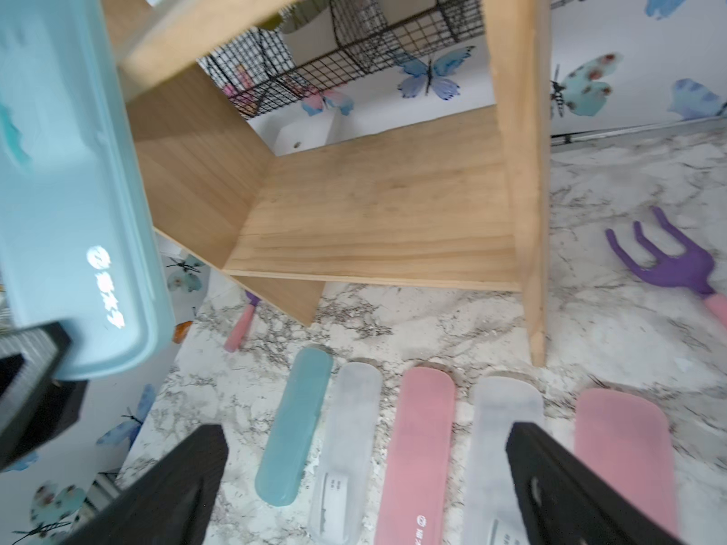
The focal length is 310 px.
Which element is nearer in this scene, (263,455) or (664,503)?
(664,503)

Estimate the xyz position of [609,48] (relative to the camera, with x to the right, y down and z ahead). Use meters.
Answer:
(0.341, -0.290, 0.427)

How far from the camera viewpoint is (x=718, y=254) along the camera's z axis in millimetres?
361

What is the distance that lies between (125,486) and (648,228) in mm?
990

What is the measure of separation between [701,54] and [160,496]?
2.184 ft

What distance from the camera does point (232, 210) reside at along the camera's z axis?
436 mm

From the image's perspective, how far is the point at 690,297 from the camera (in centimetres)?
35.5

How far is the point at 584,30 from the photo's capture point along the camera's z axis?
42.0cm

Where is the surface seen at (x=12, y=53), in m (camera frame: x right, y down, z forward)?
(-0.157, -0.091, 0.132)

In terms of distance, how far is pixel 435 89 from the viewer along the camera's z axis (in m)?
0.543

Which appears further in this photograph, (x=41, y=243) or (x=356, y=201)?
(x=356, y=201)

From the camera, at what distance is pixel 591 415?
0.334 metres

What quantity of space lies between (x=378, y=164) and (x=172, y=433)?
2.105ft

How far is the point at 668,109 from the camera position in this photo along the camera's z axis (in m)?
0.463

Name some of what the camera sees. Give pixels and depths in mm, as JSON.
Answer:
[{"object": "purple fork", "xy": [669, 264], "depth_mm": 371}]

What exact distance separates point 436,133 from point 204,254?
1.069 feet

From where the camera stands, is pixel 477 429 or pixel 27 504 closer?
pixel 477 429

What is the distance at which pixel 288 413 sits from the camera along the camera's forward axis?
50.5cm
